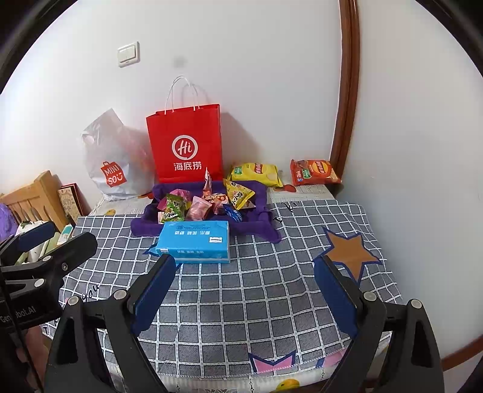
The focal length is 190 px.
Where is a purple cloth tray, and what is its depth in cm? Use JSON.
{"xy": [142, 225], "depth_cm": 42.9}
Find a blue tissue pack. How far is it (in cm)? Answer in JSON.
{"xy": [195, 240], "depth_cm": 37.0}
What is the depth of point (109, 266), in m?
0.357
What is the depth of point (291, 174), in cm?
68.5
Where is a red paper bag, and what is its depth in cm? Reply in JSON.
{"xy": [186, 144], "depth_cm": 53.4}
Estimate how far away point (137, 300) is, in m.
0.067
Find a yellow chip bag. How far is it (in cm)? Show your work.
Pixel: (257, 174)
Opposite edges: (232, 169), (279, 177)
Apparent size = √((279 - 232)² + (177 - 169)²) = 48 px
Physical size ≈ 16.6 cm
Depth = focal length × physical size / apparent size = 190 × 16.6 / 48 = 65.7 cm
